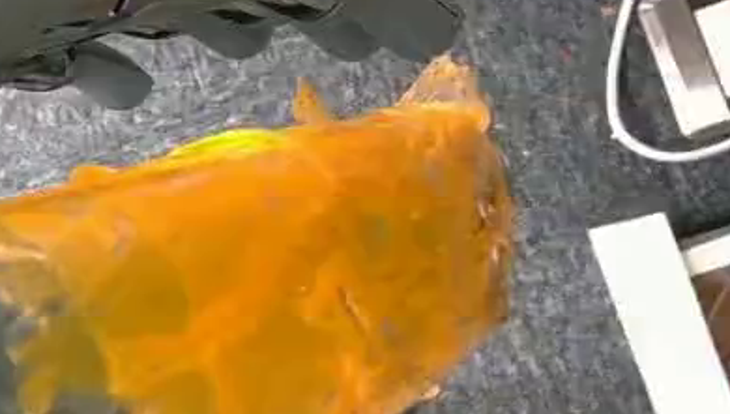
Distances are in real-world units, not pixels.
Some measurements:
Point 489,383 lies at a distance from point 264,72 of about 30.6 cm.
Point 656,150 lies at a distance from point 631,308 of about 11.9 cm.
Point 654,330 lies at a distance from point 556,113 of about 17.8 cm.
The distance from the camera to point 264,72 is 66.2 cm.
